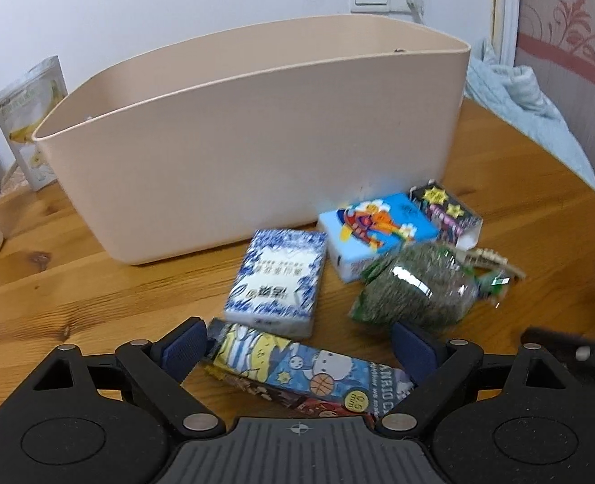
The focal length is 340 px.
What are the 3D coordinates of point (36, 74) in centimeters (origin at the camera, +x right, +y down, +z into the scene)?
(-34.0, -21.8, 29.7)

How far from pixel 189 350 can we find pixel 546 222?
0.883ft

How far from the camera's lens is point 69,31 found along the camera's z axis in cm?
40.8

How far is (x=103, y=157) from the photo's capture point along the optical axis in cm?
15.4

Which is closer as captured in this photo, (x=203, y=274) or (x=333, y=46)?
(x=203, y=274)

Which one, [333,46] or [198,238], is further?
[333,46]

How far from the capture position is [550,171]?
267mm

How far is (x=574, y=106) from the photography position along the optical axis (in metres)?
0.50

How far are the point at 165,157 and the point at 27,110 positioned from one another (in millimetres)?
331

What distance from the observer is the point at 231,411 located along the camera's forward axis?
15.0cm

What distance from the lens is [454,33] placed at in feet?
2.00

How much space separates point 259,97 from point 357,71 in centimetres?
5.3

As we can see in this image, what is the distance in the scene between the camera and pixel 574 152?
0.41 m

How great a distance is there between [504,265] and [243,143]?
172 millimetres

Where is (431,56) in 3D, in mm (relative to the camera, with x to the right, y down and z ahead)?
(76, -106, 161)

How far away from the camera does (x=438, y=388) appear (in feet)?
0.23

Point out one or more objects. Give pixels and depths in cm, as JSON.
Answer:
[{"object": "black star box", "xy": [445, 214], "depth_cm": 20.3}, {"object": "hair clip", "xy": [490, 259], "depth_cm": 18.2}, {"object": "long cartoon-printed box", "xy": [301, 373], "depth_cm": 12.7}, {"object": "blue cartoon pack", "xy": [378, 229], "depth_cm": 20.1}, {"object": "beige tub", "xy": [255, 128], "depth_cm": 16.6}, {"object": "blue-and-white tissue pack", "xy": [276, 282], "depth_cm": 18.1}]

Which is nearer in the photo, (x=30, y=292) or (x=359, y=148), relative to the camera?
(x=359, y=148)
